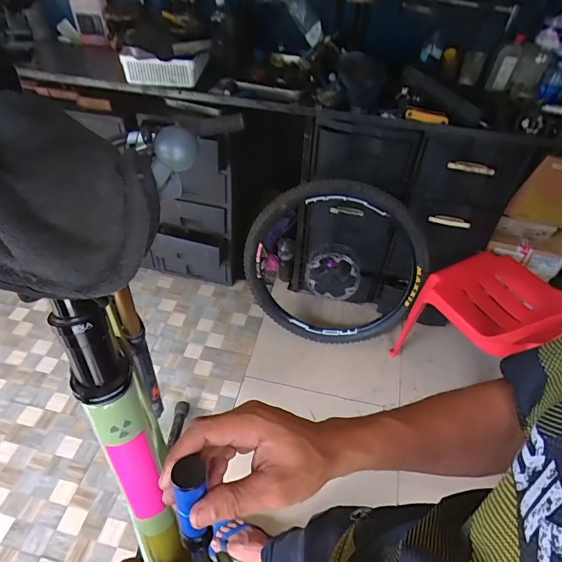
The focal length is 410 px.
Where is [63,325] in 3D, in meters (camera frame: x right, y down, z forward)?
(-0.144, 0.030, 0.270)

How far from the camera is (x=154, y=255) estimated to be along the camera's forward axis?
179.2 centimetres

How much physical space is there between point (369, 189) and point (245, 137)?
1.549 ft

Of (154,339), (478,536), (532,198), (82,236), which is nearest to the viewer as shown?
(82,236)

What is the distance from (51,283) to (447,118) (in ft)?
4.11

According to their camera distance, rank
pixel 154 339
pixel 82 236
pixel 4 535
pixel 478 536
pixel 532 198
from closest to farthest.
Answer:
pixel 82 236 < pixel 478 536 < pixel 4 535 < pixel 532 198 < pixel 154 339

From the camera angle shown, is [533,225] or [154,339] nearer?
[533,225]

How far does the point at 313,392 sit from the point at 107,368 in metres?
1.27

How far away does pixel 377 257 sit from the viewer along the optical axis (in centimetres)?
152.3

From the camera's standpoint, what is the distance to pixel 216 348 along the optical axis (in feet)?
5.36

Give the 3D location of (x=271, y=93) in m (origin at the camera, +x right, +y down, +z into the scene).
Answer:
(-0.030, -0.582, 1.260)

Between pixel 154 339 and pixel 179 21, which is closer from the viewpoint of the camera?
pixel 179 21

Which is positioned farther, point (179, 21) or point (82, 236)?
point (179, 21)

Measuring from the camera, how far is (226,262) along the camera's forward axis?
178.3 centimetres

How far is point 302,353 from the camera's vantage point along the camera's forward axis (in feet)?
5.37

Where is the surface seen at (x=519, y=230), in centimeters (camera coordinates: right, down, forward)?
(84.8, -17.8, 144.2)

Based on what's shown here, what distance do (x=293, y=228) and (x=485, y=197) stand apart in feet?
2.35

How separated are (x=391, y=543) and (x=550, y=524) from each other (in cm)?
29.3

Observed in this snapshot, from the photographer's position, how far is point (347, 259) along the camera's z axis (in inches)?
55.89

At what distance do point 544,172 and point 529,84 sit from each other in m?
0.39

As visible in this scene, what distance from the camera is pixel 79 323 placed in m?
0.27

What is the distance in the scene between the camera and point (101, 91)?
137.5 cm

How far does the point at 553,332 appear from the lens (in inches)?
44.27
